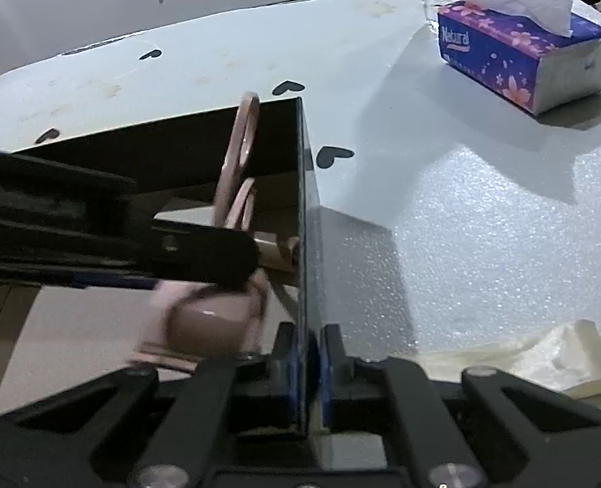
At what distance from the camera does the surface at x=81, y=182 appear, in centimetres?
Approximately 9.4 cm.

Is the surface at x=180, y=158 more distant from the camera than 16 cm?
Yes

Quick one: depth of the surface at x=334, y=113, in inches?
Its depth is about 13.8 in.

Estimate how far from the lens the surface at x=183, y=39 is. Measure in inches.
Depth: 21.1 in.

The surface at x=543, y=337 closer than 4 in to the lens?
No

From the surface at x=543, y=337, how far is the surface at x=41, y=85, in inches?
My estimate is 23.0 in.

